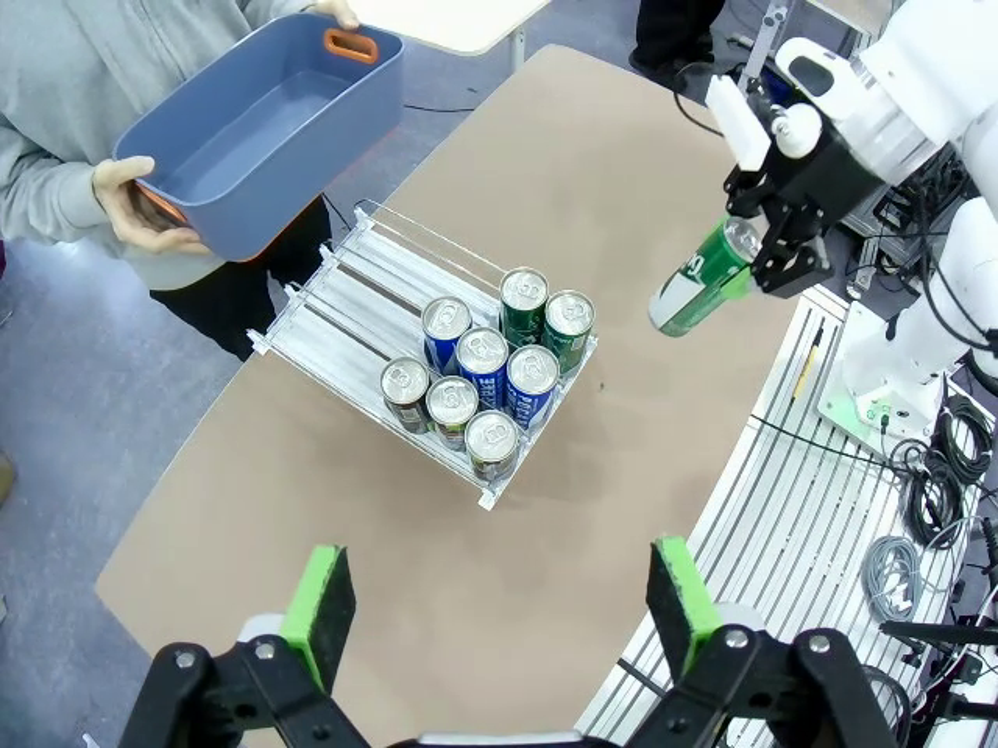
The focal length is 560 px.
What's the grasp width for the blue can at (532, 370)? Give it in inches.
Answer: Around 1.7 inches.
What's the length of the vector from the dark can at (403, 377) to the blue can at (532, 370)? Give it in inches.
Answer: Around 5.1 inches.
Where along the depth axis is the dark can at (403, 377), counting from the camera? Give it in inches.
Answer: Around 22.1 inches.
